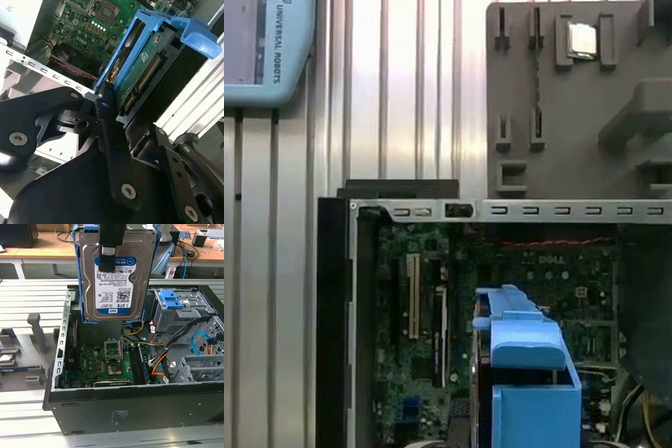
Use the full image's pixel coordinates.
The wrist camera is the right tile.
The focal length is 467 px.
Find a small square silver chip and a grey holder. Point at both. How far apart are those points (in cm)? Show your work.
Small square silver chip: at (583, 39), depth ≈ 48.6 cm
Grey holder: at (591, 84), depth ≈ 49.5 cm
Difference across the image ≈ 4.7 cm
Depth difference = 49.5 − 48.6 = 0.9 cm
Distance = √(difference across the image² + depth difference²) = √(4.7² + 0.9²) = 4.8 cm
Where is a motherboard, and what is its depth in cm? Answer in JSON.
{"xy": [551, 273], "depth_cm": 47.6}
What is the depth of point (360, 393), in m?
0.365
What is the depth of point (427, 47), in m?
0.508
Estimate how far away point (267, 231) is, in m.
0.507
